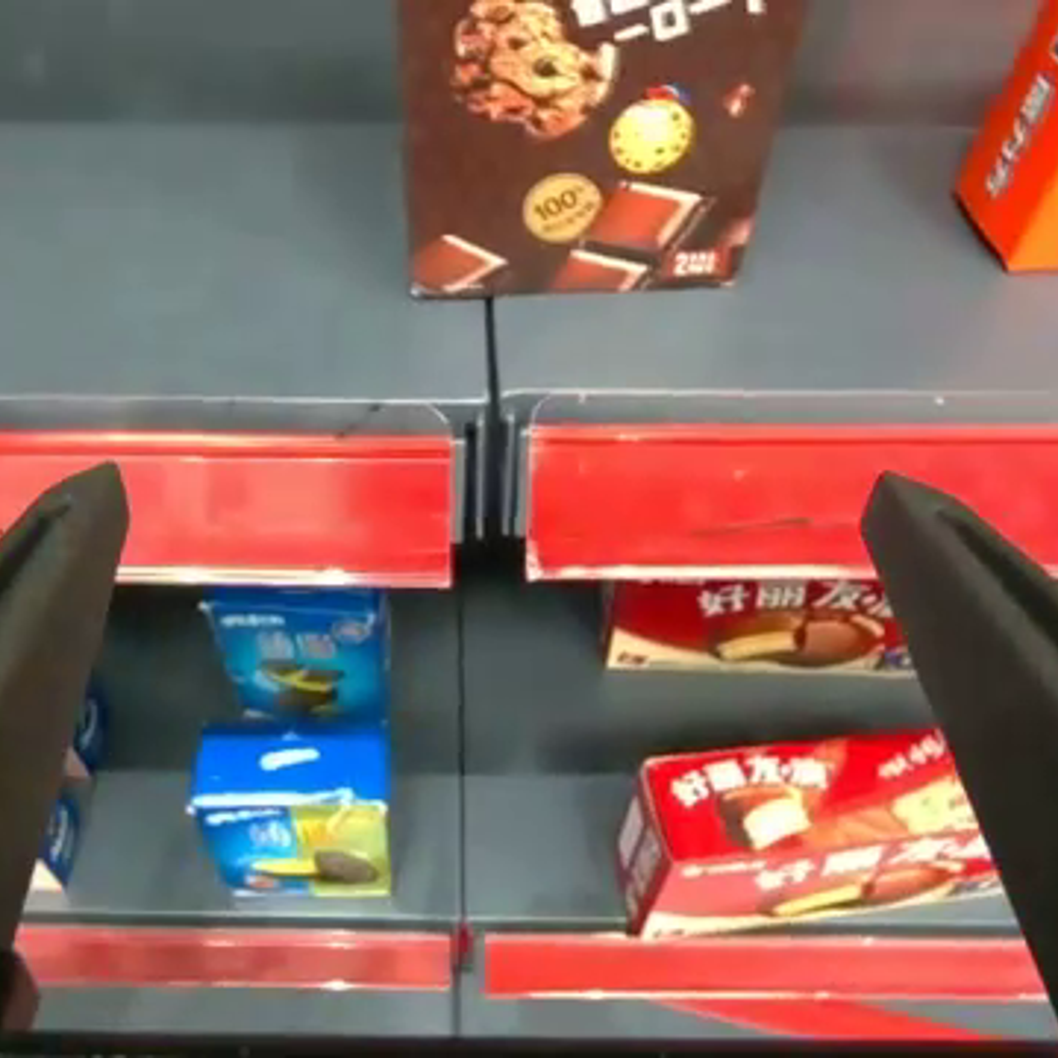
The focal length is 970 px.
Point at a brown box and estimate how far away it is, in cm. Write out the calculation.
Pixel: (592, 104)
Edges: (407, 148), (768, 148)
Apparent span = 768 − 407 = 361 px
True span ≈ 8.7 cm
Depth = focal length × true span / apparent span = 970 × 8.7 / 361 = 23.4 cm
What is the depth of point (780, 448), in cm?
23.2
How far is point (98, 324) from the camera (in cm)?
26.4
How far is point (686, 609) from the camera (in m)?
0.614
